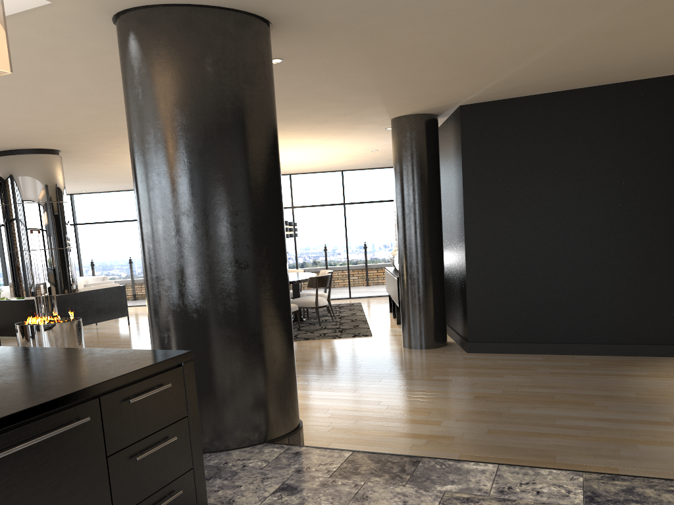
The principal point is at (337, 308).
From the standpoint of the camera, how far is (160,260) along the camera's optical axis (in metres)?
3.32

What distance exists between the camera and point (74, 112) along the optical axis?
5.43 meters

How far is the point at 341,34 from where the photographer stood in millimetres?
3774

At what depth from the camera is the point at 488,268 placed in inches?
253

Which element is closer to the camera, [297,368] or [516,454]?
[516,454]

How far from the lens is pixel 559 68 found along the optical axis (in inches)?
197

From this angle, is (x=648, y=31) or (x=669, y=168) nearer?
(x=648, y=31)

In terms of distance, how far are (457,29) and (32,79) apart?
310 centimetres

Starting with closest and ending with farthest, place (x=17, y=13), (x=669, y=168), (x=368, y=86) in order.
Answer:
(x=17, y=13), (x=368, y=86), (x=669, y=168)

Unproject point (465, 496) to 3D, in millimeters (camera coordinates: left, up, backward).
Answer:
(-590, -871, -2680)

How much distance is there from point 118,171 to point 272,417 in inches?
312

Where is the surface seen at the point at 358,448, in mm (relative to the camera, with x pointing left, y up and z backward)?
(-145, -956, -3945)

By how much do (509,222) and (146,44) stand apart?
168 inches

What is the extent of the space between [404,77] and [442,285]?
8.91 feet

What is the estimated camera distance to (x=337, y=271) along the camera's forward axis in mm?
12545

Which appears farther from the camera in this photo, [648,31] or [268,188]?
[648,31]

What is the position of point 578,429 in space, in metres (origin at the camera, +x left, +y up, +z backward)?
(-1.68, -0.84, -4.04)

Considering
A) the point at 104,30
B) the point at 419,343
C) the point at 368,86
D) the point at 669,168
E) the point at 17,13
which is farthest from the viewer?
the point at 419,343

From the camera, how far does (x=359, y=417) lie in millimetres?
4595

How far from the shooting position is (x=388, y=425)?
437 cm

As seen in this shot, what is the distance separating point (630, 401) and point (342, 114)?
13.3 ft

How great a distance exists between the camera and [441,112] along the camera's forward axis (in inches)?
262

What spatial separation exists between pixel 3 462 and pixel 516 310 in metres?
5.66
